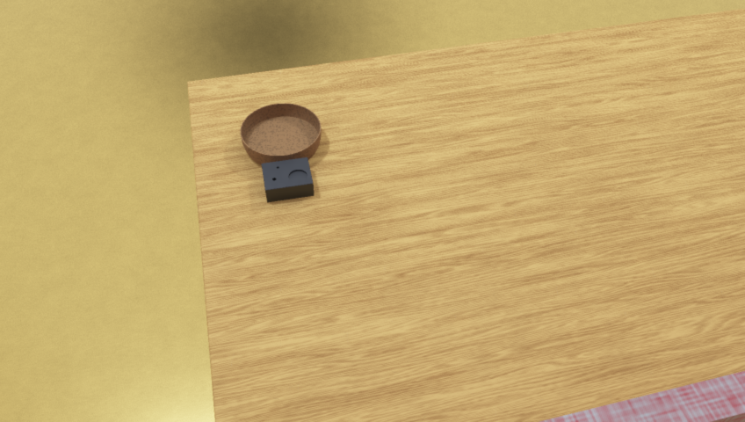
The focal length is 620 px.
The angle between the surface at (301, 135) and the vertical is 90 deg.
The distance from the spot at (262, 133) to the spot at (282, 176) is 0.147 metres.
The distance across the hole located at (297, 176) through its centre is 0.032 metres.
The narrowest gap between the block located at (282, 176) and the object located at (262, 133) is 0.005 metres.
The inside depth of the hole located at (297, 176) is 0.003 metres.
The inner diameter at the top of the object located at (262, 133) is 0.143 metres.
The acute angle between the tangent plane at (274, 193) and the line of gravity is 1 deg.
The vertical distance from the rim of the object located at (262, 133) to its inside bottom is 0.029 metres.
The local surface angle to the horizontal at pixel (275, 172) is 1 deg.
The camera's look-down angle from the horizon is 48 deg.
